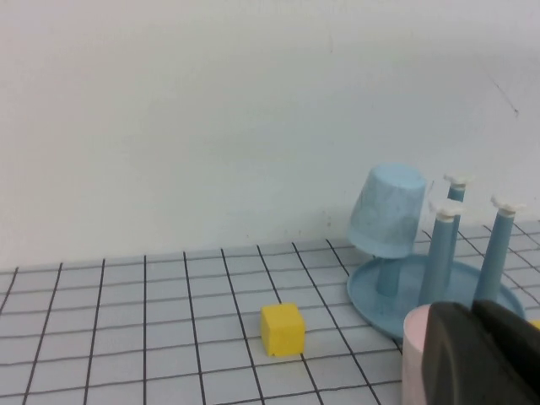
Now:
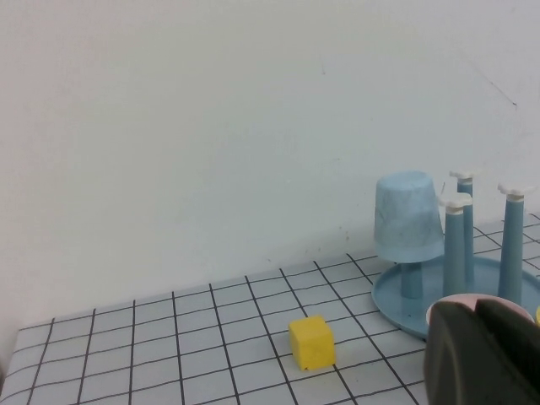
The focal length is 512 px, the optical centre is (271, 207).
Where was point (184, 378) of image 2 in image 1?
[148, 349]
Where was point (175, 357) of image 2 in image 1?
[140, 325]
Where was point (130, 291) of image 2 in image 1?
[101, 251]
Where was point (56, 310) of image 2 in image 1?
[22, 260]
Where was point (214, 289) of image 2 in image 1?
[188, 259]
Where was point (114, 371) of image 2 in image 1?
[76, 332]
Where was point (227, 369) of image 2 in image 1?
[193, 344]
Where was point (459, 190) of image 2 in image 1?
[451, 195]
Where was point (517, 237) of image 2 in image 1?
[502, 250]
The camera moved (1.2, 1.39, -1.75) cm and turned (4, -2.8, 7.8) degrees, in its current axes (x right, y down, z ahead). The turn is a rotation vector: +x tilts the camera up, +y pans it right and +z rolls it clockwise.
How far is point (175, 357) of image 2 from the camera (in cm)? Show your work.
Match in image 1: (140, 325)
Lens distortion: small
Corrected for the turn = (140, 325) rotated by (-4, 2.8, -7.8) degrees = (184, 377)
Shift in y = 377 − 357 = 20 px
Pixels from centre = 377 − 207 = 170 px
Depth = (focal length × move down − pixels from centre × move ahead) ÷ shift = (512 × 1.39 − 170 × (-1.75)) ÷ 20 = (711.68 − (-297.5)) ÷ 20 = 1009.18 ÷ 20 = 50.5 cm
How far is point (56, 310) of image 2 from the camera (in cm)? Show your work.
Match in image 1: (22, 260)
Lens distortion: small
Corrected for the turn = (22, 260) rotated by (-4, 2.8, -7.8) degrees = (61, 326)
Shift in y = 326 − 310 = 16 px
Pixels from centre = 326 − 207 = 119 px
Depth = (focal length × move down − pixels from centre × move ahead) ÷ shift = (512 × 1.39 − 119 × (-1.75)) ÷ 16 = (711.68 − (-208.25)) ÷ 16 = 919.93 ÷ 16 = 57.5 cm
